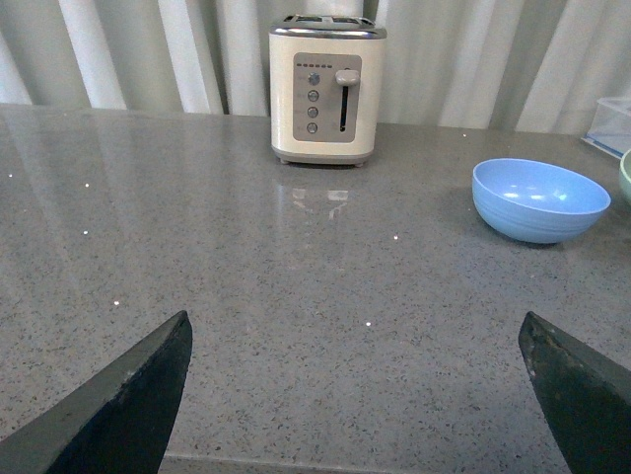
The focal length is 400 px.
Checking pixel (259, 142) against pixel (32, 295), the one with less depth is pixel (32, 295).
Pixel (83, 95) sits 0.814 metres from the camera.
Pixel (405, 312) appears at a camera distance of 0.321 metres.
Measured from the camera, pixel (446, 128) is 0.778 metres away.
